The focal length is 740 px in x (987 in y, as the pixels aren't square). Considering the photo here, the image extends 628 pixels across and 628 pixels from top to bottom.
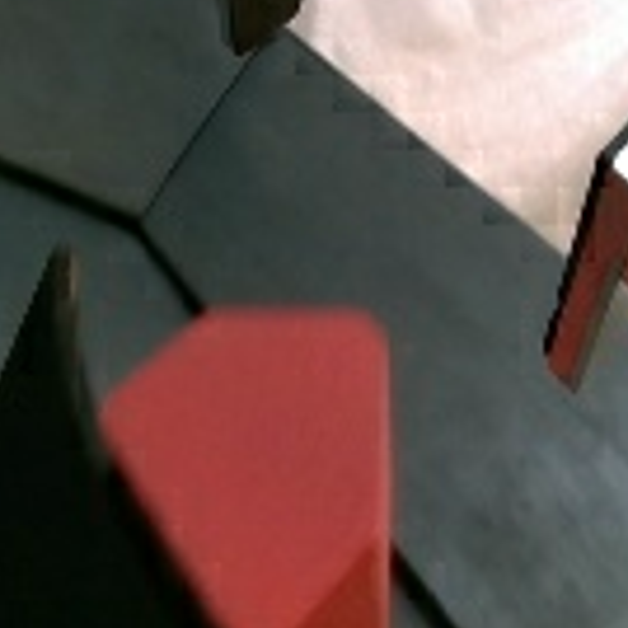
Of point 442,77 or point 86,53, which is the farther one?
point 442,77

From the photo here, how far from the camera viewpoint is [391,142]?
0.534 m

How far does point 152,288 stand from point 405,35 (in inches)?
13.93

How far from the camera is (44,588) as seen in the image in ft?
0.492

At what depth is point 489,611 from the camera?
335mm

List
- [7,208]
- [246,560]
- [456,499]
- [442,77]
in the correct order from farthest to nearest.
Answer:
1. [442,77]
2. [7,208]
3. [456,499]
4. [246,560]

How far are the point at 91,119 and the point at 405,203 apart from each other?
8.19 inches

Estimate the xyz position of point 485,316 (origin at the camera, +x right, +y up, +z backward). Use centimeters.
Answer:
(10.3, -0.1, -43.8)

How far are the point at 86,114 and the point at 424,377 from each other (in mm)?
245

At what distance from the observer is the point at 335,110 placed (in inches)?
22.11

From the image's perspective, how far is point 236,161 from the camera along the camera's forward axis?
20.89 inches

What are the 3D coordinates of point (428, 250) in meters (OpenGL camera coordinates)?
(0.074, 0.031, -0.471)

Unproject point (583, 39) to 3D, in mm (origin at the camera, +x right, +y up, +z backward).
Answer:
(221, 169, -588)

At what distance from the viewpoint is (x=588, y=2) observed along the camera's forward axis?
1.944 ft

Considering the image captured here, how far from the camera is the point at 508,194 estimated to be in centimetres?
59.9

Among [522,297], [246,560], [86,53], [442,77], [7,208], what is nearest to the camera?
[246,560]

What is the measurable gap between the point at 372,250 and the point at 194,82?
7.10 inches

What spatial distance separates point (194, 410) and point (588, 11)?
552 millimetres

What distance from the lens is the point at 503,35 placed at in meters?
0.631

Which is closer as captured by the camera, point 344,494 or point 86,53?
point 344,494

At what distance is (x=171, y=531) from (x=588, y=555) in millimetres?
277

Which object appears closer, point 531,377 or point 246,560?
point 246,560

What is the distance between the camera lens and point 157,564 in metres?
0.132
